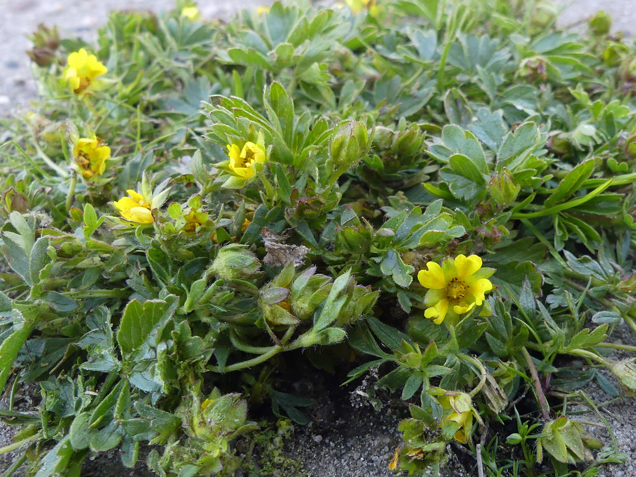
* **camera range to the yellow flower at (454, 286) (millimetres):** 118
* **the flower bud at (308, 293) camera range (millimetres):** 115
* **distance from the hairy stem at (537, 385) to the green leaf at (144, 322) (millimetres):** 68
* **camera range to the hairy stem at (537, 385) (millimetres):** 120
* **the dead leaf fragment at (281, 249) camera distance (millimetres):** 117
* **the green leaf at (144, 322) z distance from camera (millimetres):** 113
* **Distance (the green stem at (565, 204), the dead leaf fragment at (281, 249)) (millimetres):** 57
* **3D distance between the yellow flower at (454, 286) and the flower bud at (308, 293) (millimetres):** 25
